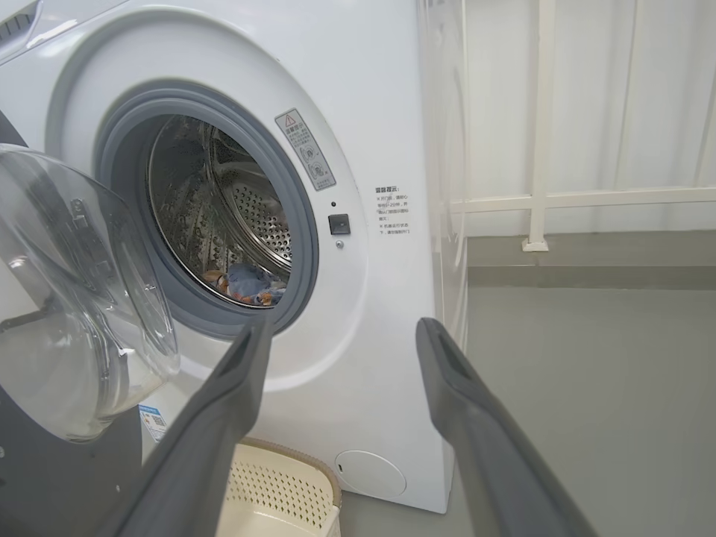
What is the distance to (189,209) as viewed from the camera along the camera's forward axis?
76.7cm

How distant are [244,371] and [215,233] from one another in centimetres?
79.6

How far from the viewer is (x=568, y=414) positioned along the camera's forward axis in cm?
70.4

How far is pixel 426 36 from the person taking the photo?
0.311m

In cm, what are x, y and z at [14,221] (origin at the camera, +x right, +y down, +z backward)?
(-25.3, -3.5, -25.3)

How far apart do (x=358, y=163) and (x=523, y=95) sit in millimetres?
1022

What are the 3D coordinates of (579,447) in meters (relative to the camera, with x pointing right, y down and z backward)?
(0.383, 0.311, -0.632)

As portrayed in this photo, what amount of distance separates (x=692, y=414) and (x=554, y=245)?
670 millimetres

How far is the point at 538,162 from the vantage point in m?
1.165

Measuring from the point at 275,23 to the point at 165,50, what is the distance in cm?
14.1

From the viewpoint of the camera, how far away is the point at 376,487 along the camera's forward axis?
55.1 centimetres

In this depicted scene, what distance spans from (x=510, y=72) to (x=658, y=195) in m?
0.550

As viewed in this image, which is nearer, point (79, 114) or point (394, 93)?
point (394, 93)

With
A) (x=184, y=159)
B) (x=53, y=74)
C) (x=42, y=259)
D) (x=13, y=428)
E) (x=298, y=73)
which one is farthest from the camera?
(x=184, y=159)

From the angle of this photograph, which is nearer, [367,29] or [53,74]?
[367,29]

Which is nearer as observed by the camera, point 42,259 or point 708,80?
point 42,259

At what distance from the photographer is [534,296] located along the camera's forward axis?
3.683ft

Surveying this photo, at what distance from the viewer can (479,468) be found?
0.213 ft

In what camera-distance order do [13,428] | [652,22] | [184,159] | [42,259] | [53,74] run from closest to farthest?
[13,428]
[42,259]
[53,74]
[184,159]
[652,22]

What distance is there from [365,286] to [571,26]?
3.609 ft

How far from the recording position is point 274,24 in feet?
1.061

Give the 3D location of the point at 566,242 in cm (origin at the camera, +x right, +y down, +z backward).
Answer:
(68.2, -8.4, -126.2)

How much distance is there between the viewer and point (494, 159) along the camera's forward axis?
1.241 m
